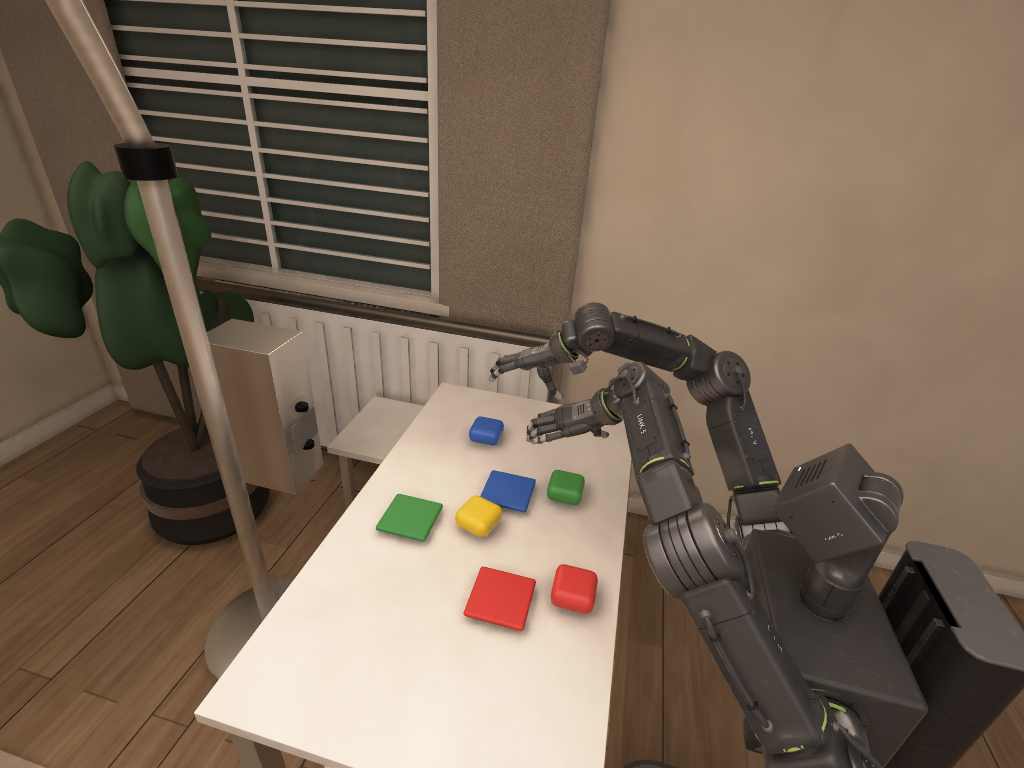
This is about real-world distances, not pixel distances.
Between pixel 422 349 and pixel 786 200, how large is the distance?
1465 millimetres

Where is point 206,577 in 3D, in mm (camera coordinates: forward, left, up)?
(2064, 1208, -765)

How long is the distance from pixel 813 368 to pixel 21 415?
144.33 inches

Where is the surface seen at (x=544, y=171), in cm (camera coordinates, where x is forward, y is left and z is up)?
(180.6, -11.2, 73.5)

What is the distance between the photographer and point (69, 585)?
2.00 metres

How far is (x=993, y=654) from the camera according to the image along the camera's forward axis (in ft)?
2.02

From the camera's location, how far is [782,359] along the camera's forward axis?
2017 mm

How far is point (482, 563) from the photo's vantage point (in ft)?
3.99

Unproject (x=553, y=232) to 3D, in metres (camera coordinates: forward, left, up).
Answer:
(1.900, -0.151, 0.551)

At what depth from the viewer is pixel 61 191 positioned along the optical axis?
7.729 feet

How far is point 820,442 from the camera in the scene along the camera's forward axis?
7.032 feet

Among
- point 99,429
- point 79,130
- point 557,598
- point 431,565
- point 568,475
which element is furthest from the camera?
point 99,429

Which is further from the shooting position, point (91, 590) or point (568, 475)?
point (91, 590)

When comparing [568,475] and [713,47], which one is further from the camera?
[713,47]

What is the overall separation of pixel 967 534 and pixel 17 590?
377.0 centimetres

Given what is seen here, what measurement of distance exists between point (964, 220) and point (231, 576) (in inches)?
113.76

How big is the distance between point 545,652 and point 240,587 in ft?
5.00

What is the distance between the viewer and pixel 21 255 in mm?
1517

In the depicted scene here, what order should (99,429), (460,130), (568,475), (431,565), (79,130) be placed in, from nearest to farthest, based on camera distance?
(431,565) < (568,475) < (460,130) < (79,130) < (99,429)

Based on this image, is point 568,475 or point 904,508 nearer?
point 568,475

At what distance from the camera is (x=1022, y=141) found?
1.53 meters

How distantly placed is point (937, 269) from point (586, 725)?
1.82 m

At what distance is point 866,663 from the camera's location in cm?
67.1
